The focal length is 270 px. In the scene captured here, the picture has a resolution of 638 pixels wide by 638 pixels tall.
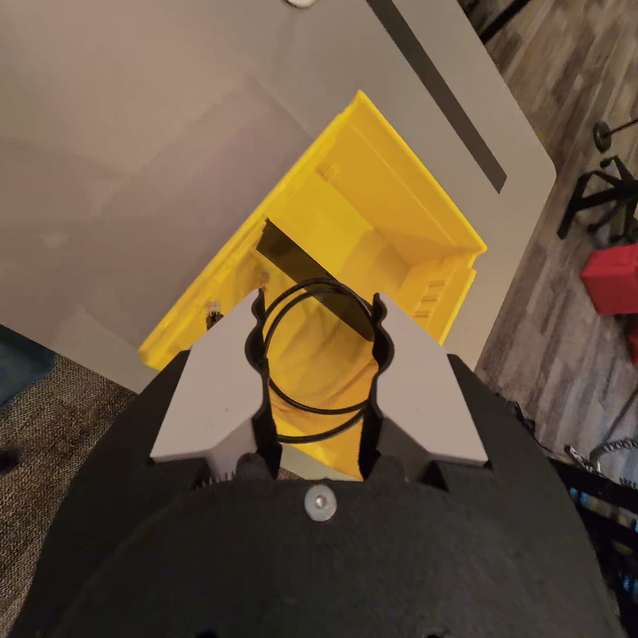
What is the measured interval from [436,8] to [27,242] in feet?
2.123

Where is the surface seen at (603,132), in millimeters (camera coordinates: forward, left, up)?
(2165, -2302, 1507)

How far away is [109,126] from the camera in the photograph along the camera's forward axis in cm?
24.6

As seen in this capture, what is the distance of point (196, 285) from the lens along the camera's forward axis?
0.180m

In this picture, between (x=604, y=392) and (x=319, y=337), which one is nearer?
(x=319, y=337)

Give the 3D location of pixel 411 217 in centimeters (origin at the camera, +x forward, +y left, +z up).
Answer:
(31.9, -11.0, 12.1)

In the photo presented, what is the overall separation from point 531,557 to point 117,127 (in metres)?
0.373

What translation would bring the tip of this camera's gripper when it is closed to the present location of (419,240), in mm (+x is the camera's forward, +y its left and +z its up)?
(190, -128, 86)

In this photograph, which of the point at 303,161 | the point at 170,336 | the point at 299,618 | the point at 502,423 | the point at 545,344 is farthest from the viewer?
the point at 545,344

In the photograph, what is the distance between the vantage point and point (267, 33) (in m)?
0.312

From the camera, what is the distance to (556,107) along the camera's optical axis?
1.921 m

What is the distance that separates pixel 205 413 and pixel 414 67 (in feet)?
1.827

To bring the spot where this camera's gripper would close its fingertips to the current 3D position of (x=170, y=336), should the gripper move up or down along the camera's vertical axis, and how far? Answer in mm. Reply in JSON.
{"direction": "down", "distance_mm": 28}

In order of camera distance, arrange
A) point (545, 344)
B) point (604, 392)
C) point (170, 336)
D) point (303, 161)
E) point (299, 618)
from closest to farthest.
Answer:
point (299, 618) < point (170, 336) < point (303, 161) < point (545, 344) < point (604, 392)

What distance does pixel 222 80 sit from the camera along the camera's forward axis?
0.290 meters

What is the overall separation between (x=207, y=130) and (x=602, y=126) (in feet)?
10.935

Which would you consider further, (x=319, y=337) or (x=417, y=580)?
(x=319, y=337)

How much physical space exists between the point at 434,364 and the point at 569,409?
2.571 metres

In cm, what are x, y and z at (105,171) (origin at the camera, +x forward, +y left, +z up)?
(24.4, 19.5, 13.4)

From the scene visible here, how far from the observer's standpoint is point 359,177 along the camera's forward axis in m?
0.308

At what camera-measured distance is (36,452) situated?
2.395 feet

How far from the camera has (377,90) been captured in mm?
378

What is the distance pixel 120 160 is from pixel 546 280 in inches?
91.42

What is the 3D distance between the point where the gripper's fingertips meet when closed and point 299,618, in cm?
12.8

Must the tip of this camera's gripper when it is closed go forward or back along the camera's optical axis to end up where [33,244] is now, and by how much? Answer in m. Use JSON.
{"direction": "forward", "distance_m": 0.070}

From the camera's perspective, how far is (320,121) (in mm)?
339

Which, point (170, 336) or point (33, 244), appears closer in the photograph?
point (170, 336)
